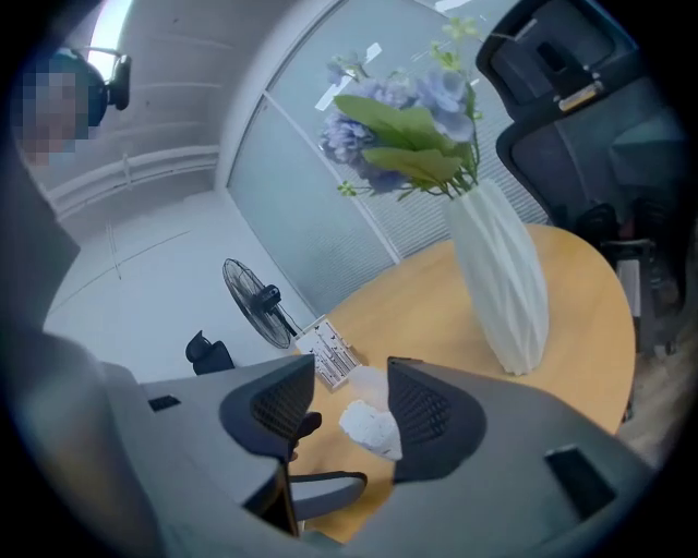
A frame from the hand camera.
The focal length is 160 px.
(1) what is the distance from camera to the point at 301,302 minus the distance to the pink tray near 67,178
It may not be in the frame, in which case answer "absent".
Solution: absent
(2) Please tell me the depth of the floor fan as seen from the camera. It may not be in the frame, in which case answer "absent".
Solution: Approximately 1.086 metres
